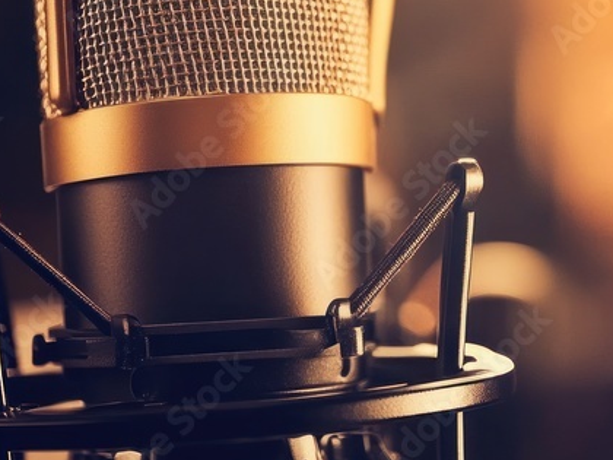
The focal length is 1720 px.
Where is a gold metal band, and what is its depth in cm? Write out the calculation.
Location: (209, 136)
Edges: (43, 145), (372, 124)
Size in the image = √((372 - 43)² + (145 - 124)²) = 330 px
True size ≈ 5.2 cm
Distance from the camera = focal length × true size / size in the image = 1720 × 5.2 / 330 = 27.1 cm
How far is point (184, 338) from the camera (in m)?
0.26
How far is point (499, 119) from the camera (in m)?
0.37
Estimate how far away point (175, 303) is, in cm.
26.6
